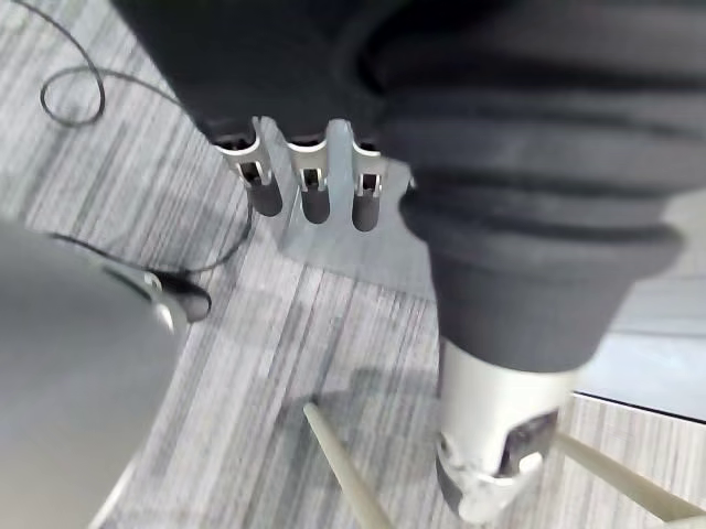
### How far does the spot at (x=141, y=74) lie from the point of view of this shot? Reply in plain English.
In this image, the depth of the spot at (x=141, y=74) is roughly 21.1 inches.

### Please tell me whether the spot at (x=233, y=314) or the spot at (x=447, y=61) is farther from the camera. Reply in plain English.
Comparing the spot at (x=233, y=314) with the spot at (x=447, y=61), the object at greater depth is the spot at (x=233, y=314).

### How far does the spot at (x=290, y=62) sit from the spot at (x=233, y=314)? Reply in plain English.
The direct distance between the spot at (x=233, y=314) and the spot at (x=290, y=62) works out to 21.5 inches.

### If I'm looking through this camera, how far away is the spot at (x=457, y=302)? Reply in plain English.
Along the camera's viewing axis, the spot at (x=457, y=302) is 4.0 inches out.

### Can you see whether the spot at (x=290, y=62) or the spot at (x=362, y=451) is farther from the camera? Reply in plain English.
Comparing how far the spot at (x=290, y=62) and the spot at (x=362, y=451) are from the camera, the farther is the spot at (x=362, y=451).

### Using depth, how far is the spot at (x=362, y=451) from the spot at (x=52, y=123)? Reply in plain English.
The vector from the spot at (x=362, y=451) to the spot at (x=52, y=123) has a length of 28.8 inches.

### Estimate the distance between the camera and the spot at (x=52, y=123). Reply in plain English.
In camera coordinates, the spot at (x=52, y=123) has a depth of 19.6 inches.

